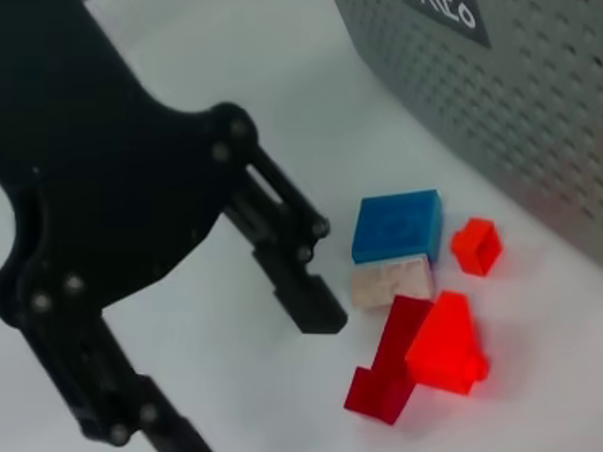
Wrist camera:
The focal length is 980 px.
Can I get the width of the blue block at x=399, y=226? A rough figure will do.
0.03m
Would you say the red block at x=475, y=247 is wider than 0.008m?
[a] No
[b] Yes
[b] Yes
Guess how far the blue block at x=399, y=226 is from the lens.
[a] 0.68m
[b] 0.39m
[b] 0.39m
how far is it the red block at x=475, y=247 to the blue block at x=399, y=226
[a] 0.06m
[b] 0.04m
[b] 0.04m
